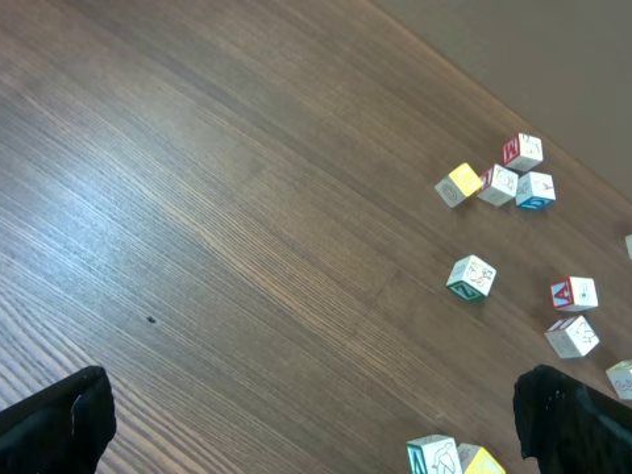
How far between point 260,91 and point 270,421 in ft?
1.045

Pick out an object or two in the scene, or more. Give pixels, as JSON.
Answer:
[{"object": "white cube", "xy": [435, 457]}, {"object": "yellow cube", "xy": [483, 462]}]

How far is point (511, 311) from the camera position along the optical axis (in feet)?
1.426

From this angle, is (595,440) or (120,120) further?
(120,120)

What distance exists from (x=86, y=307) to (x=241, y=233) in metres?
0.137

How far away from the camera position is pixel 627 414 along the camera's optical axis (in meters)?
0.069

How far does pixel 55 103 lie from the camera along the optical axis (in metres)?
0.384

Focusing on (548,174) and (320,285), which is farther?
(548,174)

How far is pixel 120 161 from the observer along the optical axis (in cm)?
38.1

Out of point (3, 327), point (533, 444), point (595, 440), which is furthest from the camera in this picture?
point (3, 327)

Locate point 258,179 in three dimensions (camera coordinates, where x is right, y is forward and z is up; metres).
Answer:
(-0.055, 0.410, 0.055)

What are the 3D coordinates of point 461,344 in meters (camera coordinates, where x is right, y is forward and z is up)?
(0.139, 0.407, -0.103)

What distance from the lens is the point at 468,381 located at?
39.5 centimetres

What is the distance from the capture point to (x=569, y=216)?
0.503 meters

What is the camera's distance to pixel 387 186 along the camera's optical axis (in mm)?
447

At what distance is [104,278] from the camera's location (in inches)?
13.54

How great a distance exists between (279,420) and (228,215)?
181mm

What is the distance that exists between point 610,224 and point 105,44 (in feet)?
1.978
